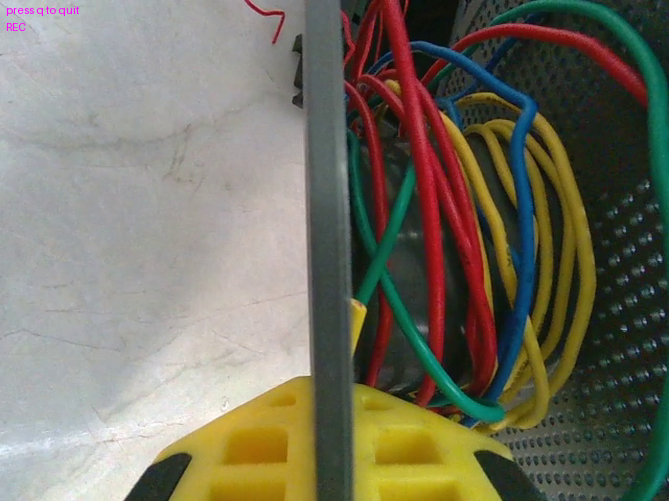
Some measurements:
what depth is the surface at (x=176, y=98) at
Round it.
0.30 m
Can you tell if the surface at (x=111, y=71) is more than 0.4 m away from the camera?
no
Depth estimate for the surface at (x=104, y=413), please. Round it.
0.29 m
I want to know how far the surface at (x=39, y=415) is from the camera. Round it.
0.27 m
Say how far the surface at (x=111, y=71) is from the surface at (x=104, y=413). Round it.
0.24 m
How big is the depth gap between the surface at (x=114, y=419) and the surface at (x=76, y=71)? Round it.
0.04 m
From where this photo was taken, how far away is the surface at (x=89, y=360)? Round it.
0.28 m
